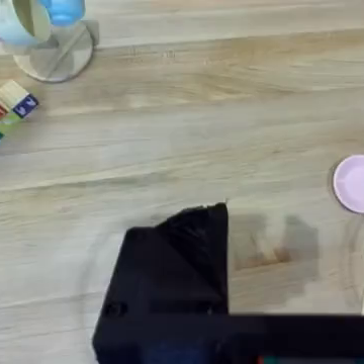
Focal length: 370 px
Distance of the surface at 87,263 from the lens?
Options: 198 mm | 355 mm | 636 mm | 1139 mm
355 mm
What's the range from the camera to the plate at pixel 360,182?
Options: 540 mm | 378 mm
378 mm
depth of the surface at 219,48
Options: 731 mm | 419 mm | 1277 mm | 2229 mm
419 mm
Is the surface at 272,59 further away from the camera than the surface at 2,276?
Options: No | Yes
Yes
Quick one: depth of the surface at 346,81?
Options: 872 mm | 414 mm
414 mm
